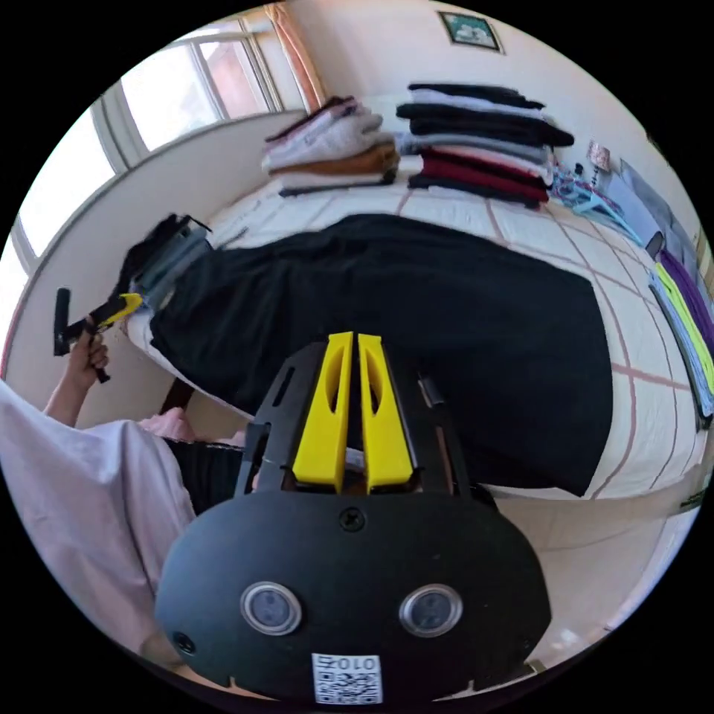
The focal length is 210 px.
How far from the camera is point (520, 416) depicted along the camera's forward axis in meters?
0.144

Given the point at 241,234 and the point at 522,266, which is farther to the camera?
the point at 241,234

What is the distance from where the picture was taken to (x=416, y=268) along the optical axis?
0.733 feet

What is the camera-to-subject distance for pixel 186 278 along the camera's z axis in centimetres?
32.4

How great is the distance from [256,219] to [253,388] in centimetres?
56.9

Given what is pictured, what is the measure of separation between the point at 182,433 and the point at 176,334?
27.4 cm

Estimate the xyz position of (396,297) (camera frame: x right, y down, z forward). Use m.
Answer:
(0.041, -0.072, 0.212)

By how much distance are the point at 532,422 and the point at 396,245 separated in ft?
0.845

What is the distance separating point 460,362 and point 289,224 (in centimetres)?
46.2

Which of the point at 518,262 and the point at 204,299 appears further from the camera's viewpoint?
the point at 204,299

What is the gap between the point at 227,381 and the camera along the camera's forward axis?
0.237m

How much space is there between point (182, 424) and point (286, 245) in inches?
19.28

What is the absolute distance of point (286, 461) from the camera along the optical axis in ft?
0.204

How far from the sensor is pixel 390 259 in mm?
237

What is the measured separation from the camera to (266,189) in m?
0.727

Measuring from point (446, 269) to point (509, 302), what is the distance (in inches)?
3.14

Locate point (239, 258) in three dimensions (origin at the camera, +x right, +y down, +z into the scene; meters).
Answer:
(-0.210, -0.191, 0.310)

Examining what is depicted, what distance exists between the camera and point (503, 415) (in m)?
0.148

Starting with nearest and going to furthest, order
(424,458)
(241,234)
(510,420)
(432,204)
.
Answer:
(424,458) < (510,420) < (432,204) < (241,234)

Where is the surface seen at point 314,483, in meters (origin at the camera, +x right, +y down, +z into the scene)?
(-0.014, 0.038, 0.060)

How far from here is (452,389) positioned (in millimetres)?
166

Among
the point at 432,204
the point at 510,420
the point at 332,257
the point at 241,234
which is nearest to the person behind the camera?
the point at 510,420

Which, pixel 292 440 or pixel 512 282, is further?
pixel 512 282
